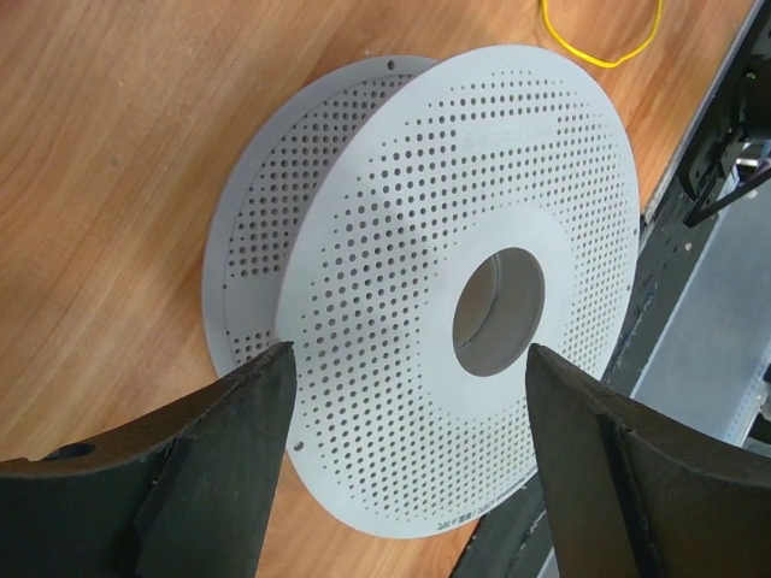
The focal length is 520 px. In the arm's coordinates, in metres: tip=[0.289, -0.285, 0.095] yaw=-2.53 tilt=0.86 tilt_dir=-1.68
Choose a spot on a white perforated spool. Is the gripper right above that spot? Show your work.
White perforated spool: at (483, 169)
Going straight down, the gripper lands at: (363, 331)
Error right in the image: about 0.048 m
Error up in the image: about 0.049 m
Image right, in the arm's axes = (cos(yaw), sin(yaw)) = (cos(-2.53), sin(-2.53)) = (-0.819, -0.574)
Image up, in the arm's axes = (-sin(yaw), cos(yaw)) = (0.574, -0.819)
Move = error right * image right + error up * image up = 0.048 * (-0.819, -0.574) + 0.049 * (0.574, -0.819) = (-0.011, -0.068) m
Goal = tip + move = (0.289, -0.285) + (-0.011, -0.068) = (0.278, -0.353) m
Distance to move = sqrt((-0.011)^2 + (-0.068)^2) = 0.069 m
Lined up (within 0.02 m)? 0.069 >= 0.02, so no
